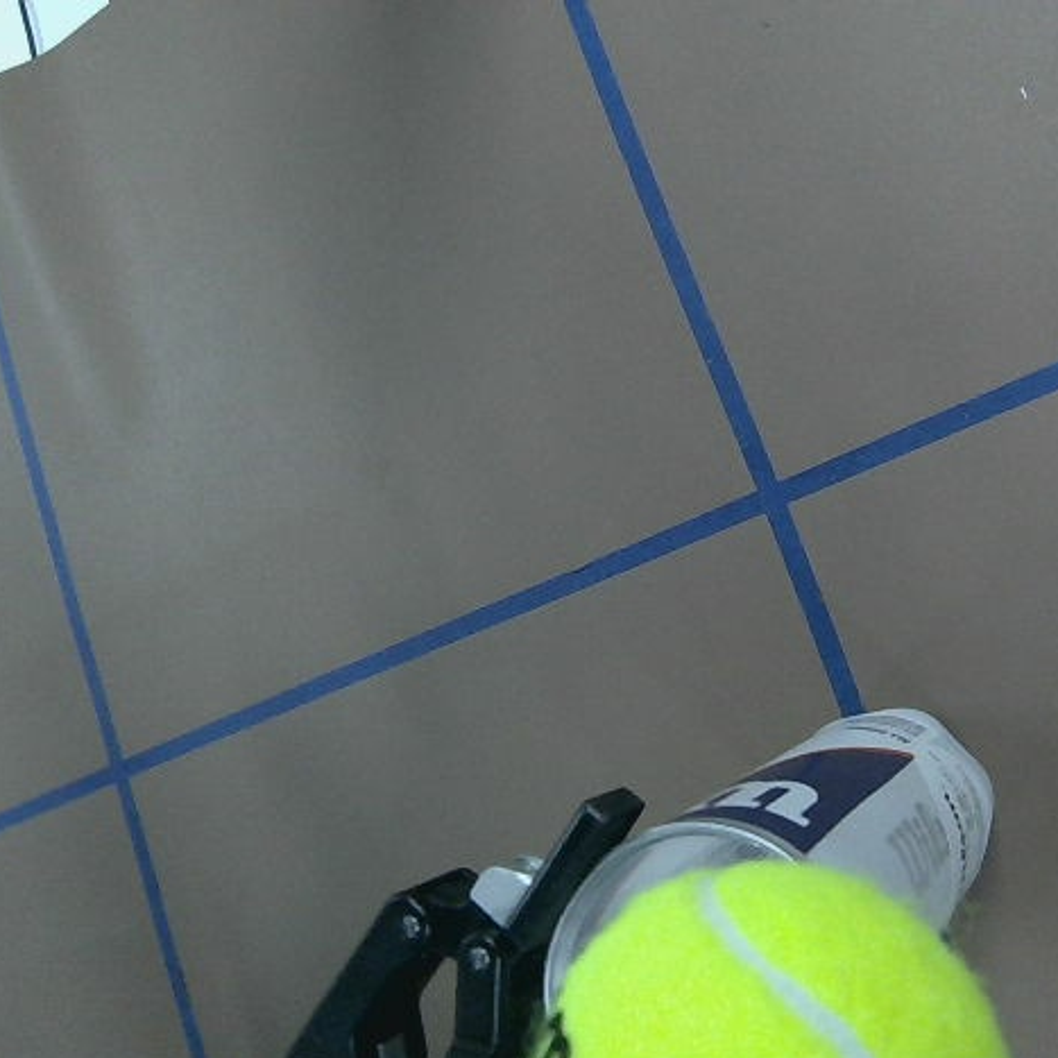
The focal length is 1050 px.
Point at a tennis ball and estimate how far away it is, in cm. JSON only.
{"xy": [757, 973], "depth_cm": 12.3}
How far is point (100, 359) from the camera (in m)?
0.579
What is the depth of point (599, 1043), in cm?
12.3
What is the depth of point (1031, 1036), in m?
0.399
